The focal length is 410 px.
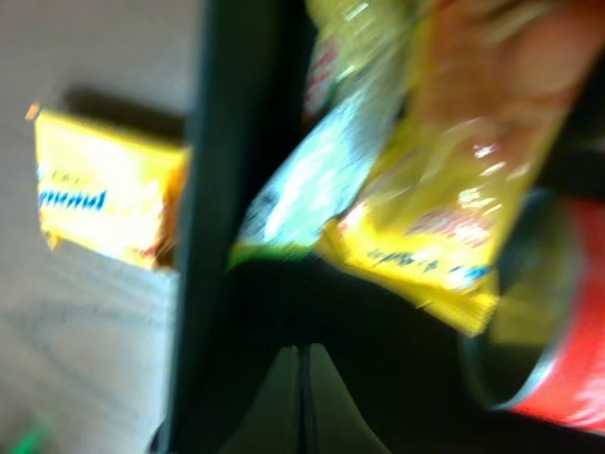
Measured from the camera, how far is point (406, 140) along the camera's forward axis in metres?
0.12

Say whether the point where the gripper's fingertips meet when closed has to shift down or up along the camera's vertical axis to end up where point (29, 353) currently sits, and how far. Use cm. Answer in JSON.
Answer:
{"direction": "down", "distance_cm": 3.7}

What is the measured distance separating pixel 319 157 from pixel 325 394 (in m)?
0.07

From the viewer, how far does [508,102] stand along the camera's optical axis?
0.322ft

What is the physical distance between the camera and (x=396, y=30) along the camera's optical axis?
0.10 meters

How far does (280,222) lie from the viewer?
0.435 ft

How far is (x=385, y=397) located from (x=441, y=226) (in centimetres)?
9.2

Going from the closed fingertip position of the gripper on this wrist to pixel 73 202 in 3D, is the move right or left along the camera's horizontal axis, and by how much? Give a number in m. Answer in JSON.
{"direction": "left", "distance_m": 0.086}

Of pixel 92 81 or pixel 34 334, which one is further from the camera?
pixel 34 334

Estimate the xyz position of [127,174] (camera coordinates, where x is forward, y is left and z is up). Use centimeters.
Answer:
(14.8, 6.4, 1.9)

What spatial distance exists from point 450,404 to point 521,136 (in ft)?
0.40

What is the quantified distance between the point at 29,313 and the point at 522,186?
9.34 inches

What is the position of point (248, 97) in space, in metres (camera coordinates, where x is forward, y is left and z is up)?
(0.113, 0.015, 0.036)

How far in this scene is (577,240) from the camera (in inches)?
3.94

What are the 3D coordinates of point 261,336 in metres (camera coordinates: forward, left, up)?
(0.182, 0.018, -0.048)

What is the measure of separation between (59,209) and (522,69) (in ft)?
0.52

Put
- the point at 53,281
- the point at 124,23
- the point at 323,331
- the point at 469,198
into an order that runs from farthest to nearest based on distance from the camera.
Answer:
the point at 53,281 → the point at 323,331 → the point at 124,23 → the point at 469,198

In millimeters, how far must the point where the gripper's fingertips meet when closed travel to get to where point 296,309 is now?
87

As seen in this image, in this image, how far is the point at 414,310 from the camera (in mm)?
173

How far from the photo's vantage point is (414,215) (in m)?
0.12

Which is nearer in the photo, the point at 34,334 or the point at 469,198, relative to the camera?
the point at 469,198

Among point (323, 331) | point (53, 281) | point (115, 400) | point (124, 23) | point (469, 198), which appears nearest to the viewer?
point (469, 198)

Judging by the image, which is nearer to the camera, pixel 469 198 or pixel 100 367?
pixel 469 198

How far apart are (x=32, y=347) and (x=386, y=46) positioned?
23.8cm

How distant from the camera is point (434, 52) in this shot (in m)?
0.10

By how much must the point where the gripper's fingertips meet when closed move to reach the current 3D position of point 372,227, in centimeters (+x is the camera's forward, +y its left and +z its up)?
(3.2, -2.3, 3.4)

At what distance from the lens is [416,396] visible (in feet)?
0.57
